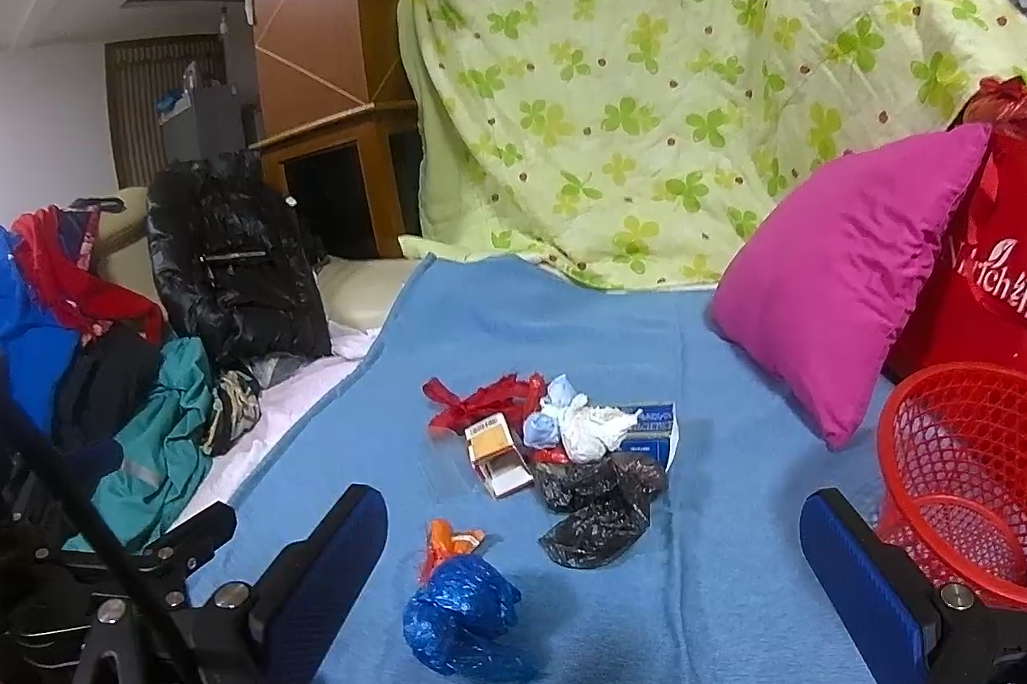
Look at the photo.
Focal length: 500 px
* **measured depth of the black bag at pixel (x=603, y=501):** 40.7 cm
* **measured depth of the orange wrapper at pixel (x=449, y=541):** 40.0 cm
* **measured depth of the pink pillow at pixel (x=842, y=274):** 47.8 cm
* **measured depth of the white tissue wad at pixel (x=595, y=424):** 45.7 cm
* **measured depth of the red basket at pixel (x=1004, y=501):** 33.6 cm
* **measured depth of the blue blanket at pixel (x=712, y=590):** 35.1 cm
